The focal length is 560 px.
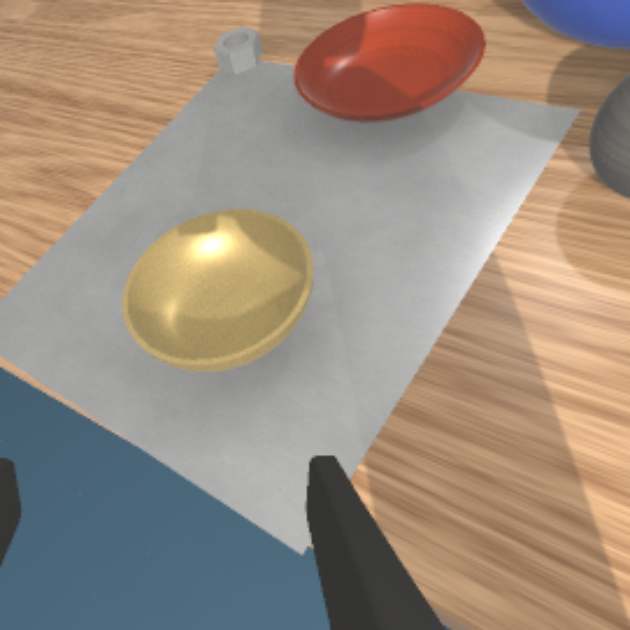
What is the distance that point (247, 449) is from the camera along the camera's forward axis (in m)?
0.27

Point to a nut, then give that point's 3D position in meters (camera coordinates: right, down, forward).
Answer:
[238,56], at (-0.064, -0.197, 0.453)

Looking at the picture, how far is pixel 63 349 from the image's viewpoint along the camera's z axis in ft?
1.05

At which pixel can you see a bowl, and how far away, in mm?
[219,289], 325 mm

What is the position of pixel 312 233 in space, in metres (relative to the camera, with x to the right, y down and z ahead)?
(-0.004, -0.047, 0.347)

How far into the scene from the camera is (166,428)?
27.8 cm

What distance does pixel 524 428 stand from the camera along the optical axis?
0.26 m

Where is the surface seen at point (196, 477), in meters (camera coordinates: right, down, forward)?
(-0.059, 0.080, 0.259)

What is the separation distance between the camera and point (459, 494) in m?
0.24

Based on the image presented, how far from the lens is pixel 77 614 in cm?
83.3

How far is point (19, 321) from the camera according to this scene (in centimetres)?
33.8

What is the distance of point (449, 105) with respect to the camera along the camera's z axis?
39.7 cm
